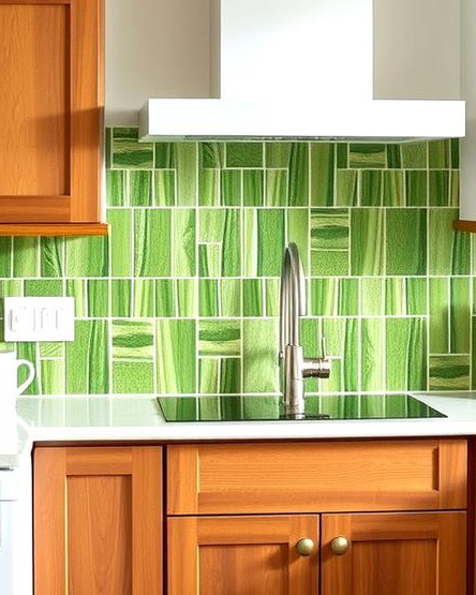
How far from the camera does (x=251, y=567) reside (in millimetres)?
2894

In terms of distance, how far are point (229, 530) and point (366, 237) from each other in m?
0.93

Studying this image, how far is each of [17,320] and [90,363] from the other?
22 cm

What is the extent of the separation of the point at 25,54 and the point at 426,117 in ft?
3.15

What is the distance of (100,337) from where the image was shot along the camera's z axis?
3343mm

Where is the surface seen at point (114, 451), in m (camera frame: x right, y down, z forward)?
(-0.28, 0.35, 2.85)

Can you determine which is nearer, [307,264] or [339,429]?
[339,429]

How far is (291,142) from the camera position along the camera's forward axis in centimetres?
334

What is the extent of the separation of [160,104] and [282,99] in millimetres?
373

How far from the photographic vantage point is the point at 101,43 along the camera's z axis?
118 inches

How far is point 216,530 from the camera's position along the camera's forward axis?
288cm

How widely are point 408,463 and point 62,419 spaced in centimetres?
81

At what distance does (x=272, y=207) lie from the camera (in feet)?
11.0

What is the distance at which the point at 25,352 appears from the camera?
333 cm

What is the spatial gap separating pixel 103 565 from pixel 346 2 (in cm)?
147

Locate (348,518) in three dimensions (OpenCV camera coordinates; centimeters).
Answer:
(25, 51, 290)

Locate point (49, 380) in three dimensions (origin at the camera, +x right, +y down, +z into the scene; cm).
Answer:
(-49, 22, 333)

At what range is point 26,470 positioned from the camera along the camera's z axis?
2.72 meters

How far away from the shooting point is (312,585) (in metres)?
2.90
